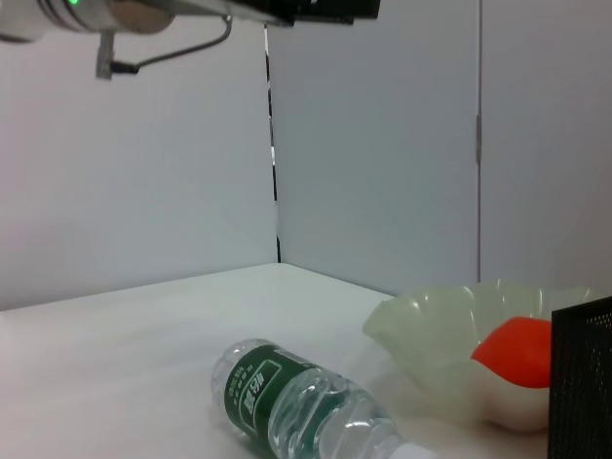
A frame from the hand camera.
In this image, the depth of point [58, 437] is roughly 416 mm.
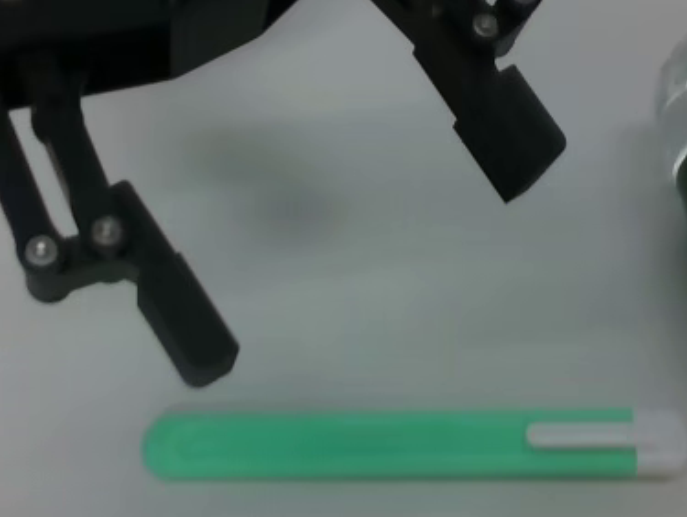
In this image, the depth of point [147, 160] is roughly 310 mm.
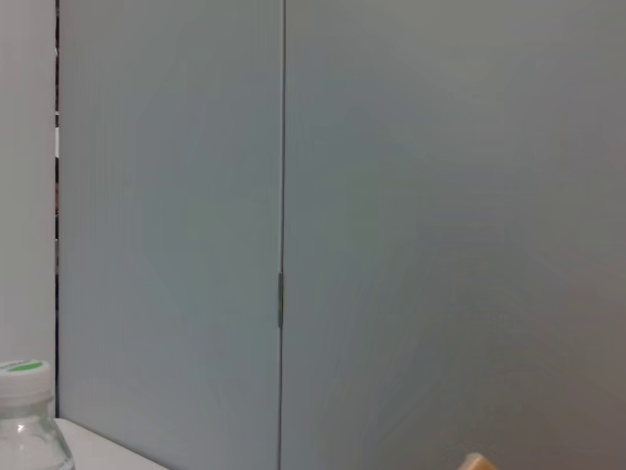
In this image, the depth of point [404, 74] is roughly 427 mm.
